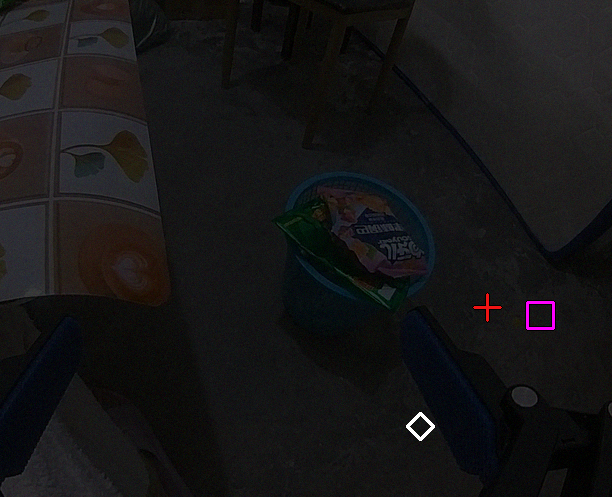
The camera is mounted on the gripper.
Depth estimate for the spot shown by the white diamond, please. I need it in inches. 26.1 inches.
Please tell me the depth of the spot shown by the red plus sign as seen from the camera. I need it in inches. It's roughly 33.8 inches from the lens.
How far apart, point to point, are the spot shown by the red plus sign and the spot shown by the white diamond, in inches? Somewhere around 13.5 inches.
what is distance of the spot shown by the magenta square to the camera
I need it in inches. Approximately 34.9 inches.
